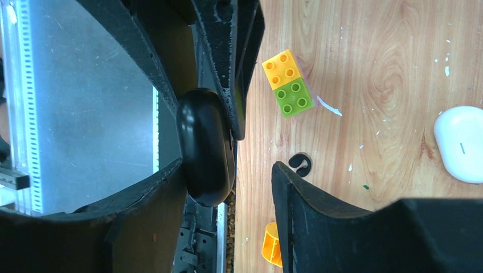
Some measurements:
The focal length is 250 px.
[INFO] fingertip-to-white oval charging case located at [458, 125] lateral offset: Right: 19.2cm
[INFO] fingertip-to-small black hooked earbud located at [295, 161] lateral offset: Right: 7.1cm
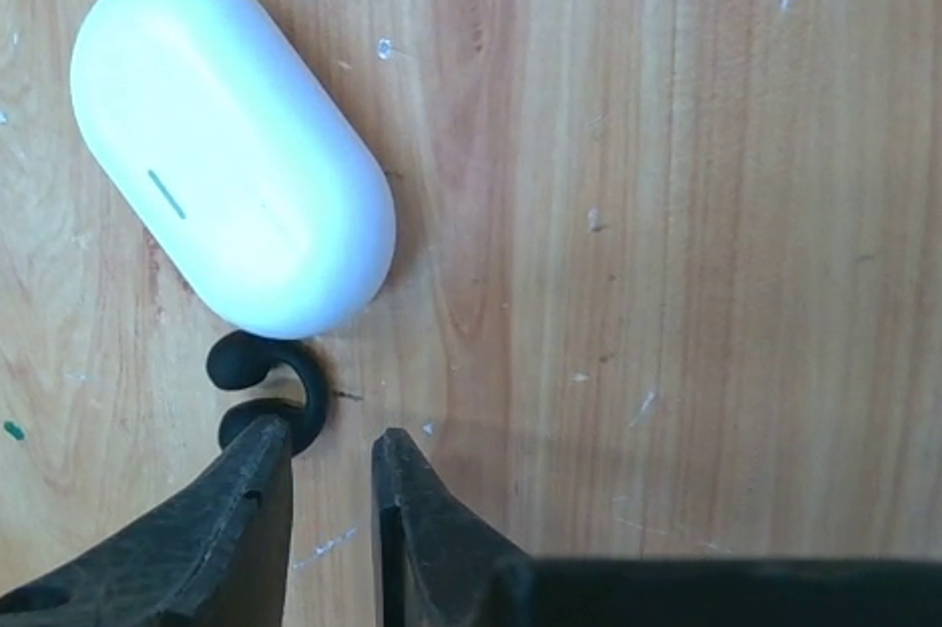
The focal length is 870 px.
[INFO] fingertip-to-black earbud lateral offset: Left: 1.7cm
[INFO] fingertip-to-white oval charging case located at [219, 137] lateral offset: Left: 1.7cm
